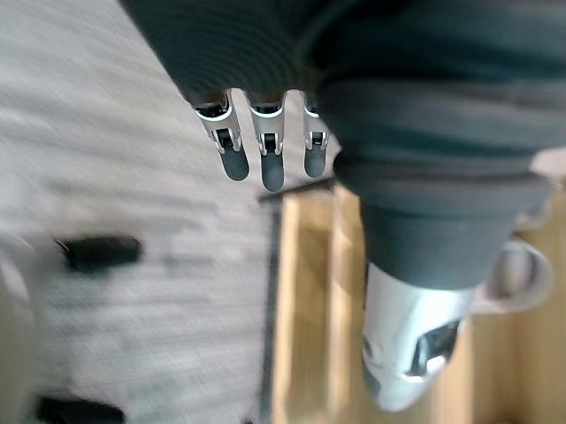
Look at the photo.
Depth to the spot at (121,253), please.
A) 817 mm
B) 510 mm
B

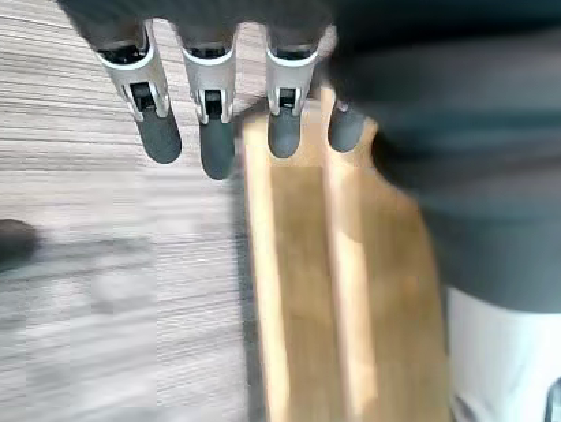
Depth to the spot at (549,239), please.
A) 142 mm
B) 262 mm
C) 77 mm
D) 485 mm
C

